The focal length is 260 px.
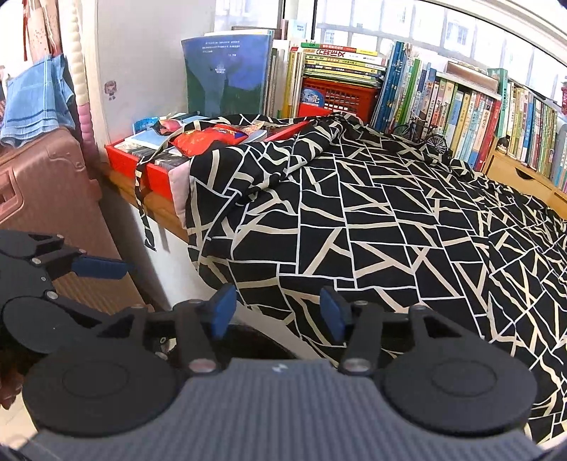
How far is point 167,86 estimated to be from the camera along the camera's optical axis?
1.691 ft

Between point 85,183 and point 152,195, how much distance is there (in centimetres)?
16.0

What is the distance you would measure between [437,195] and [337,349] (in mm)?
361

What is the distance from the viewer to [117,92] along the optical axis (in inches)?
16.57

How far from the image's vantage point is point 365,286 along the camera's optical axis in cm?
28.5

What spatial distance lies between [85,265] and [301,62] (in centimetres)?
71.3

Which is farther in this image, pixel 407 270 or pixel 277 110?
pixel 277 110

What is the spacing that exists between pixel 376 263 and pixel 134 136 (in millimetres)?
525

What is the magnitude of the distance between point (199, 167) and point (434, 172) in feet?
1.739

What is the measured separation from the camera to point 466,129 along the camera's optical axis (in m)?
0.581

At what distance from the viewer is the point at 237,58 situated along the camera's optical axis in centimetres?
46.9

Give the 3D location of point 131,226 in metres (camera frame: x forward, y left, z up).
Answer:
(0.610, 0.385, -0.002)

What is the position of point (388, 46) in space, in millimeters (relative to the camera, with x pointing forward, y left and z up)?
(780, -418, 687)

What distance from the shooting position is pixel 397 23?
70.6 cm

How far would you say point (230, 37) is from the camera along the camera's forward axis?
1.461ft

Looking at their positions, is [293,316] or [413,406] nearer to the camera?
[413,406]

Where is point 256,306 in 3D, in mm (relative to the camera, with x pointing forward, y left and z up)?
(353, 32, -112)

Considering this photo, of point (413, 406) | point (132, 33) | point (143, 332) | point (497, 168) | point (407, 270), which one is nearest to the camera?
point (413, 406)

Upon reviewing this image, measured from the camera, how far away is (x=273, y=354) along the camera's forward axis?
0.499m

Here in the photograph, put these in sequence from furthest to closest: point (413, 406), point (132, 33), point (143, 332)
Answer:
1. point (132, 33)
2. point (143, 332)
3. point (413, 406)

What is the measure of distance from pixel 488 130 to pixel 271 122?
23.40 inches

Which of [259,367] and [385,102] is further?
[385,102]

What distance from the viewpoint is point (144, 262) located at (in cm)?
70.7
